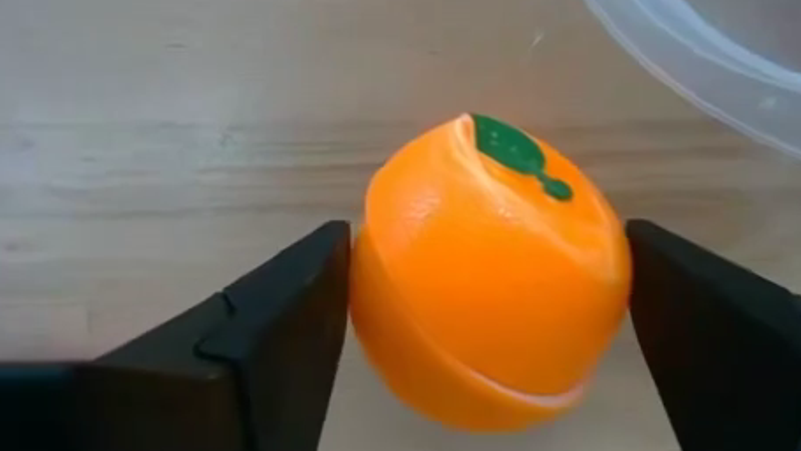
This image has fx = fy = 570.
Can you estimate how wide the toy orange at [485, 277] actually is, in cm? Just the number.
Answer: 4.8
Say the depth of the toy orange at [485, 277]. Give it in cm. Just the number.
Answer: 9.1
